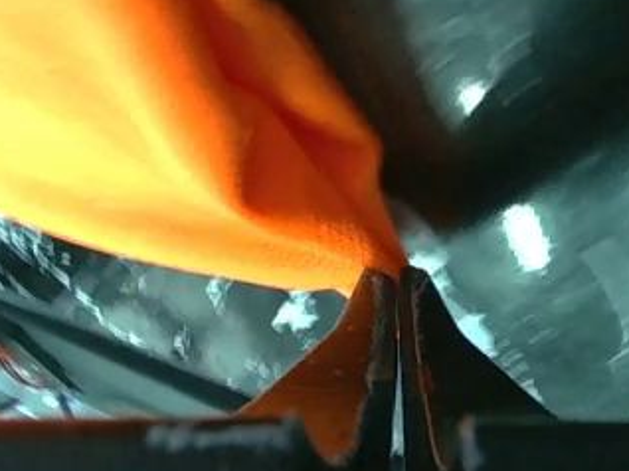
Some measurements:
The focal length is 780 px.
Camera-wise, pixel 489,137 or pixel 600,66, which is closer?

pixel 600,66

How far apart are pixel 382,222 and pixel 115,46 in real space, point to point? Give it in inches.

2.0

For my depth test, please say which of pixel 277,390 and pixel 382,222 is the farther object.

pixel 382,222

